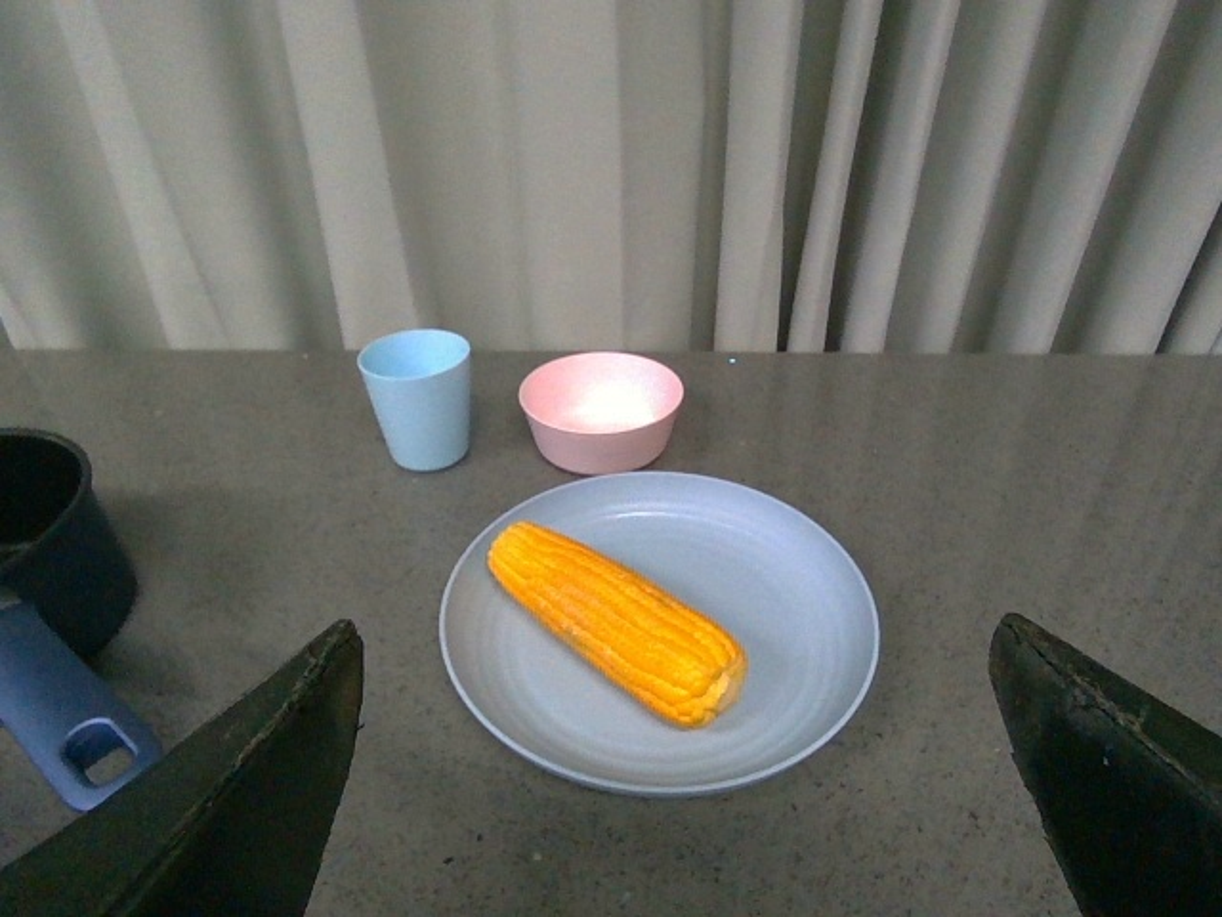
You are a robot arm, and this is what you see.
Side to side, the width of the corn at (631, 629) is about 4.8 cm.
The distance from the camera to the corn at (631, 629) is 36.3 cm.
